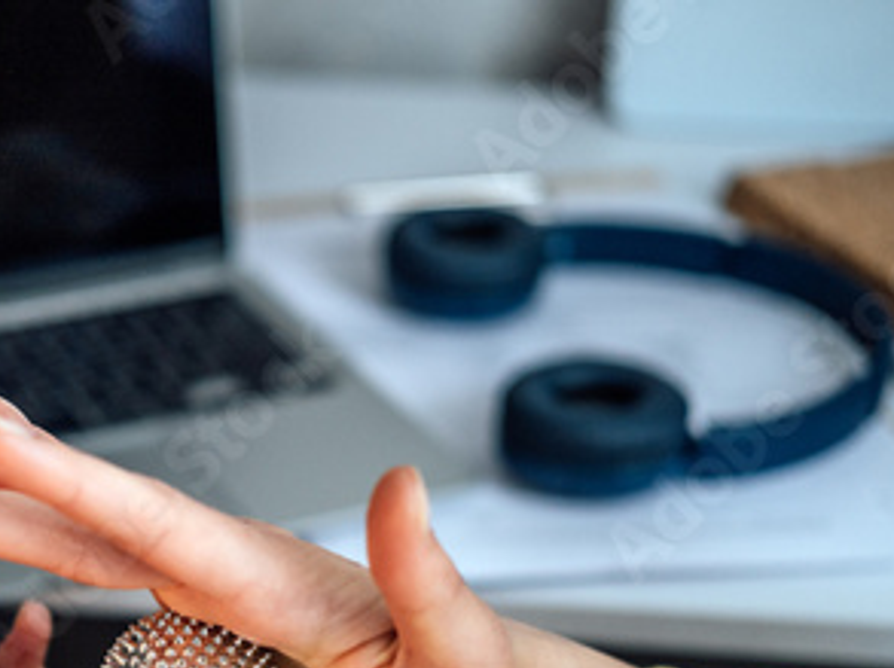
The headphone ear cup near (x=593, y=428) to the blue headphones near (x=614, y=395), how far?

Roughly 5cm.

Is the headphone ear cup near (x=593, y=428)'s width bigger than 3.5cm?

Yes.

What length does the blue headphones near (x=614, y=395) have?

Roughly 18cm.

